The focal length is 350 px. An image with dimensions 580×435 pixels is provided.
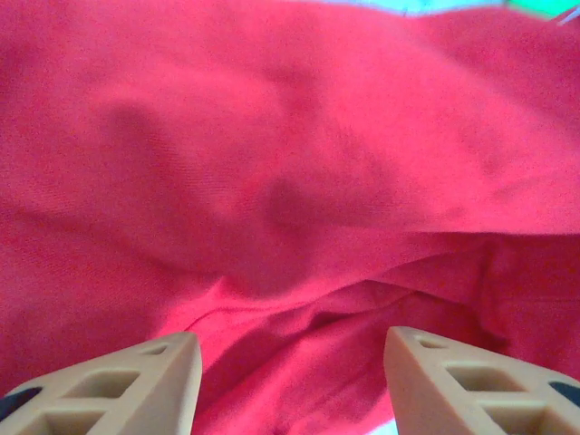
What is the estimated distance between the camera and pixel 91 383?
0.070 meters

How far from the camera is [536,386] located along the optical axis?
6.2 cm

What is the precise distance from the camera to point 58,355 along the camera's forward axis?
0.294 ft

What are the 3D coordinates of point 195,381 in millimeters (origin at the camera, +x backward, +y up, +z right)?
(-91, -43, -24)

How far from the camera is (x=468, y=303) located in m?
0.153

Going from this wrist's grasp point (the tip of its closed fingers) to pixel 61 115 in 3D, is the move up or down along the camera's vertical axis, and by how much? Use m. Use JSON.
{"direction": "up", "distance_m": 0.058}

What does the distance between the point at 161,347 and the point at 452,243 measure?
116 mm

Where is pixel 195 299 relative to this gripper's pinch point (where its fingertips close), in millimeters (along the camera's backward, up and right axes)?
(-10, 10, -28)

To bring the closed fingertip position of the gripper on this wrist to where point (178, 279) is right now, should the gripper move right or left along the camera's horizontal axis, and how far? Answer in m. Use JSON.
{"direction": "left", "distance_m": 0.032}

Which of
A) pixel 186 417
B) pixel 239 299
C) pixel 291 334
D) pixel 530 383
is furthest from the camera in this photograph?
pixel 291 334

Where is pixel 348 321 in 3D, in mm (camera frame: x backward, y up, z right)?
(-145, -43, 25)

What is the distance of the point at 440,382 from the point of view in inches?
2.51

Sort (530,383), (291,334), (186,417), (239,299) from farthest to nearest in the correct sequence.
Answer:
(291,334), (239,299), (186,417), (530,383)

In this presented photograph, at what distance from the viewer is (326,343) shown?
13.9 cm

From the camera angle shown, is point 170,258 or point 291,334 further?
point 291,334

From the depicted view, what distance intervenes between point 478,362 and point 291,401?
0.085 metres

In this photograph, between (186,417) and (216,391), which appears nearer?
(186,417)

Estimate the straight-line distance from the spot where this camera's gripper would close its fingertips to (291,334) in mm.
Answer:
40

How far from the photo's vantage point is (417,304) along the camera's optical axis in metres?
0.153

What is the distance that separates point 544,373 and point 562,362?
9.3 centimetres

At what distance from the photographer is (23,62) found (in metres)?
0.080

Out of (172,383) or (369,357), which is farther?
(369,357)

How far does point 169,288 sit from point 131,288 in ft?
0.033

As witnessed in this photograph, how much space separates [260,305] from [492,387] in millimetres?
68

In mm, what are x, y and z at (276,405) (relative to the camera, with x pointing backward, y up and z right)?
(-131, -71, -4)

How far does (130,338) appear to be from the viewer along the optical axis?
0.097 m
